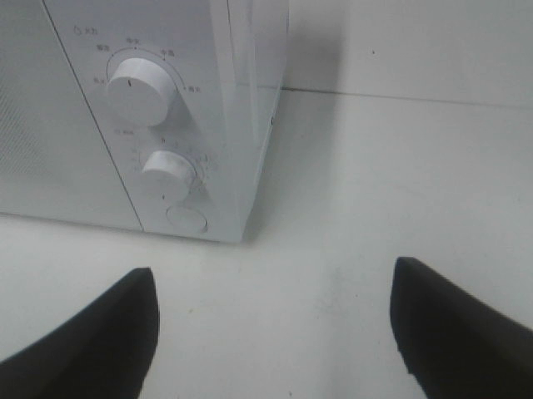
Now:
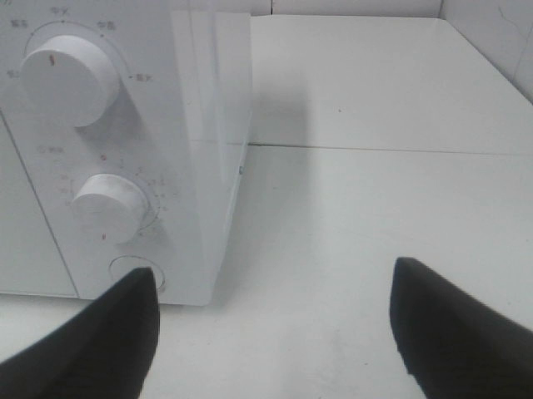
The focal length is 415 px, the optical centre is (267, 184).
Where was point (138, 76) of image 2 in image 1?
[190, 88]
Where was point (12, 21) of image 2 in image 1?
[98, 45]
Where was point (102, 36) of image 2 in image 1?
[164, 59]
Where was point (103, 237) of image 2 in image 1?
[163, 197]
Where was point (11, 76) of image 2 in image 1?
[95, 81]
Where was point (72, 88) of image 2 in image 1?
[143, 101]
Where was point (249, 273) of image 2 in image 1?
[273, 215]
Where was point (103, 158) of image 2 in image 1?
[163, 140]
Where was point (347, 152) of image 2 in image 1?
[374, 101]
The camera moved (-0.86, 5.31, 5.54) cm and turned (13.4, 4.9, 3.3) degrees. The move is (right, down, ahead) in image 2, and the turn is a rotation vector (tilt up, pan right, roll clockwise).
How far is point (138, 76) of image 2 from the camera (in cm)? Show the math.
In image 1: (190, 88)
Lens distortion: small
Without the rotation = (190, 88) rotated by (-13.4, -4.9, -3.3) degrees = (152, 191)
Parallax in y = 191 - 76 = 115 px
Pixels from centre = 191 - 184 = 7 px
Depth = (focal length * move down - pixels from centre * move ahead) / parallax = (415 * 5.31 - 7 * 5.54) / 115 = (2203.65 - 38.78) / 115 = 2164.87 / 115 = 18.8 cm
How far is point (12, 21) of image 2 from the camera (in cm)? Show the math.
In image 1: (98, 45)
Lens distortion: small
Without the rotation = (98, 45) rotated by (-13.4, -4.9, -3.3) degrees = (59, 154)
Parallax in y = 154 - 21 = 133 px
Pixels from centre = 154 - 184 = -30 px
Depth = (focal length * move down - pixels from centre * move ahead) / parallax = (415 * 5.31 - (-30) * 5.54) / 133 = (2203.65 - (-166.2)) / 133 = 2369.85 / 133 = 17.8 cm
